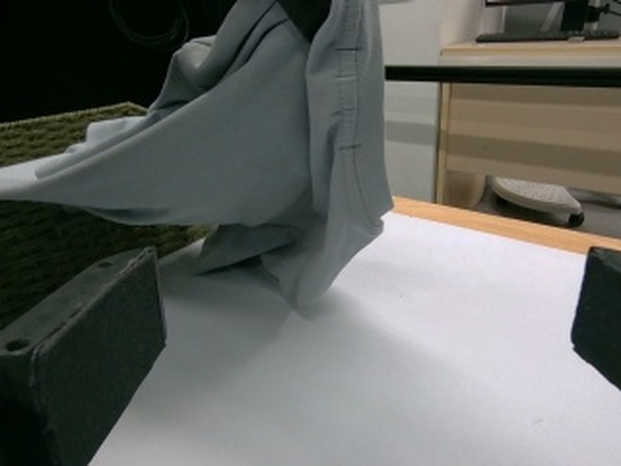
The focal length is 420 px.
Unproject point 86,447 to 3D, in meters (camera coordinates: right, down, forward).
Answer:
(-0.035, 0.034, 0.068)

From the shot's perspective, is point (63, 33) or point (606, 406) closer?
point (606, 406)

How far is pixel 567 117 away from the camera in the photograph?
4.068 feet

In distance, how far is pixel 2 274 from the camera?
33.4 cm

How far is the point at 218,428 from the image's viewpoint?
246 millimetres

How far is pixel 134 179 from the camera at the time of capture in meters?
0.271

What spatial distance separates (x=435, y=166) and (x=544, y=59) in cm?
48.2

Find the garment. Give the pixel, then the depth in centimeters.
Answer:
(278, 166), 27.9 centimeters

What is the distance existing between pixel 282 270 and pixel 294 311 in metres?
0.041

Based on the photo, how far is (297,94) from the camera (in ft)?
0.811

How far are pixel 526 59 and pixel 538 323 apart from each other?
118.0cm

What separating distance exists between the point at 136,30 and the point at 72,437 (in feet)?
5.313

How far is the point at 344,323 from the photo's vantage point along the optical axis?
32.4 cm

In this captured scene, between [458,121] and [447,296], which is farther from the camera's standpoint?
[458,121]

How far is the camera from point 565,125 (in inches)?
49.24

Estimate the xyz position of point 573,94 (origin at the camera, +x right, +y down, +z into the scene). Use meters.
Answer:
(0.778, -0.411, 1.205)

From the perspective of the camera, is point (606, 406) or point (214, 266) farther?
point (214, 266)

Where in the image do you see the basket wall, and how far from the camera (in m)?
(6, 241), 0.331 m

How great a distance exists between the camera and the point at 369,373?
27.5 centimetres
